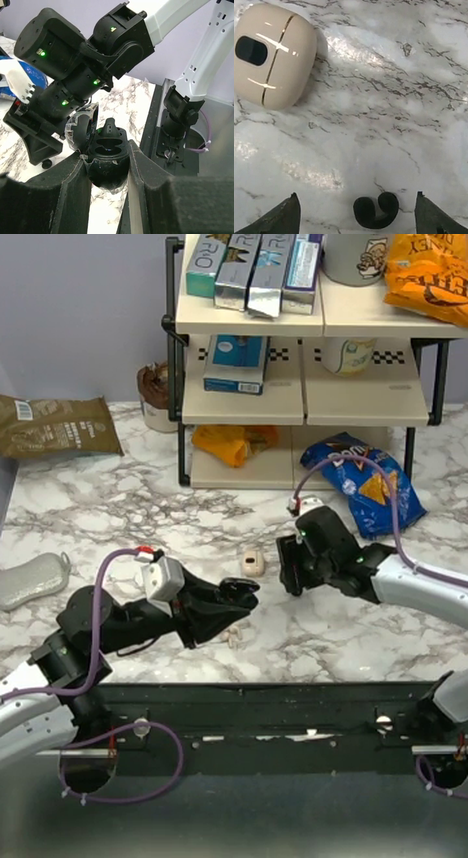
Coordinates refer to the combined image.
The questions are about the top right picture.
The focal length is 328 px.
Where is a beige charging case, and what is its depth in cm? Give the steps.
Pixel: (270, 55)
Opposite edges: (254, 102), (287, 10)
Size in the image = √((287 − 254)² + (102 − 10)²) = 98 px
Physical size ≈ 5.1 cm
Distance = focal length × physical size ÷ size in the image = 328 × 5.1 ÷ 98 = 17.1 cm
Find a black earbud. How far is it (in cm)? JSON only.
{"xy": [376, 210], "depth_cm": 20.0}
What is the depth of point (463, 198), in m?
0.192
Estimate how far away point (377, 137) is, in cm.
19.2
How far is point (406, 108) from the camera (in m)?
0.187
